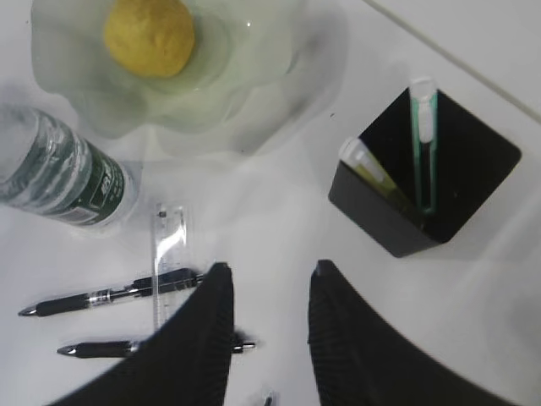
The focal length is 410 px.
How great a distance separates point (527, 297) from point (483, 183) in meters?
0.12

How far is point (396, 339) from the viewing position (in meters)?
0.08

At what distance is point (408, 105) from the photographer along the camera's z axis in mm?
254

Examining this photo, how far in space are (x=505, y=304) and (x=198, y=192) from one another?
0.25m

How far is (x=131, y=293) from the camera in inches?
12.57

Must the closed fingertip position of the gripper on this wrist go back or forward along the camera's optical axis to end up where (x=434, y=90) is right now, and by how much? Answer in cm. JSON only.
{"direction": "forward", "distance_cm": 12.1}

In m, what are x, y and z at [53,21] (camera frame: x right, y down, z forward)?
(-0.180, -0.136, 0.345)

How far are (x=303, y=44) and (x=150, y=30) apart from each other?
0.446ft

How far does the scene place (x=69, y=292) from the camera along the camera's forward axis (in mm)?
331

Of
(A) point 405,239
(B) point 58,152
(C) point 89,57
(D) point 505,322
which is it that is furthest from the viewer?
(C) point 89,57

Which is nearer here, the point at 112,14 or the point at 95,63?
the point at 112,14

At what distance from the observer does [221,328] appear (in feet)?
0.31

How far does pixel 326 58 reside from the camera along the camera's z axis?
37.4cm

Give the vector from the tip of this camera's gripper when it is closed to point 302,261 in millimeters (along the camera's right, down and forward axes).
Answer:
(25, 33, 204)

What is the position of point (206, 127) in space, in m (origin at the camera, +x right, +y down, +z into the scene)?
(-0.057, -0.052, 0.360)

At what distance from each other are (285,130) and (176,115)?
97 millimetres

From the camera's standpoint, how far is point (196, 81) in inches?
14.65

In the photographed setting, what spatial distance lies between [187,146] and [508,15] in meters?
0.31

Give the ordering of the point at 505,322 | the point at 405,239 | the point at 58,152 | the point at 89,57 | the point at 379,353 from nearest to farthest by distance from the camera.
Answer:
the point at 379,353
the point at 58,152
the point at 405,239
the point at 505,322
the point at 89,57

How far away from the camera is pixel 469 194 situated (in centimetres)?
25.2

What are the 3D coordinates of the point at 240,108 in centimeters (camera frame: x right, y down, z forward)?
(-2.8, -6.9, 36.5)

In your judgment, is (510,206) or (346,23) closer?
(510,206)

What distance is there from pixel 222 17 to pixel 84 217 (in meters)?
0.22

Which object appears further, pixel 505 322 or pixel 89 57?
pixel 89 57

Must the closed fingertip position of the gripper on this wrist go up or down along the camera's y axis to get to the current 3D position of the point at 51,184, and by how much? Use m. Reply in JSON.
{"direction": "up", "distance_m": 0.027}

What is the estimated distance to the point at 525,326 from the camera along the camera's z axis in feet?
0.99

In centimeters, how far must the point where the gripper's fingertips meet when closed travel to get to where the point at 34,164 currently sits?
17.1
